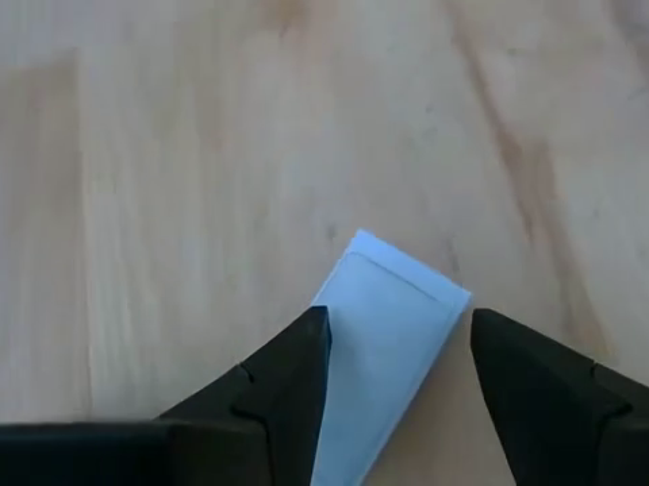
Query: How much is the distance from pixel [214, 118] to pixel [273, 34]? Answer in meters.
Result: 0.027
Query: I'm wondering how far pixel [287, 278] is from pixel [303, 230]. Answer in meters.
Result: 0.012
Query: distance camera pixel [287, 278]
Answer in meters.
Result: 0.107
